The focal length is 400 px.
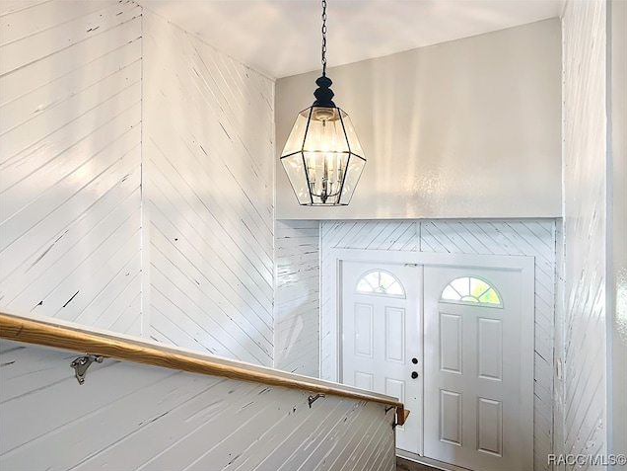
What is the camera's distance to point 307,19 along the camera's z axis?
2162 millimetres

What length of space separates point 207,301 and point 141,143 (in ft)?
3.37

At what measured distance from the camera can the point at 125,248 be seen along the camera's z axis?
1980 mm

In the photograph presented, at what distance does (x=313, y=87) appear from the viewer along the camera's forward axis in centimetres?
292

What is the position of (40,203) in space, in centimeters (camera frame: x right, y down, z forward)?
(-111, -13, 161)

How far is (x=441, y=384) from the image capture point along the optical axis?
3329 millimetres

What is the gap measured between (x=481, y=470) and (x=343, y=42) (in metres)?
3.36

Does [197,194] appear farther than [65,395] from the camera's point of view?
Yes

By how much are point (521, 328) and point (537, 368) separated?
0.31 m

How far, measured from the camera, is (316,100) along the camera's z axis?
64.8 inches

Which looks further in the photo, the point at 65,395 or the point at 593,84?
the point at 593,84

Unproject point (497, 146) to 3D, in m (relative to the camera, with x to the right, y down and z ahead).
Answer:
(1.08, -0.52, 2.32)

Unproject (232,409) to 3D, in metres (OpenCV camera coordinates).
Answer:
(-0.19, 0.41, 0.94)

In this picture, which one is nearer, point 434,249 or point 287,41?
point 287,41

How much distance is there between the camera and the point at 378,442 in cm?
195

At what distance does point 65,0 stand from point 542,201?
2.52 metres

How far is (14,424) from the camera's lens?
519 mm

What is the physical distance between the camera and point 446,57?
246cm

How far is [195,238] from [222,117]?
2.66 ft

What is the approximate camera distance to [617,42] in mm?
974

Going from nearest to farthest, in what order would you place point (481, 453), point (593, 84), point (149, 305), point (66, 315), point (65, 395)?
point (65, 395) → point (593, 84) → point (66, 315) → point (149, 305) → point (481, 453)

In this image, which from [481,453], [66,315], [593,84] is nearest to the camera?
[593,84]

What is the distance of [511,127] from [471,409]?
224 centimetres
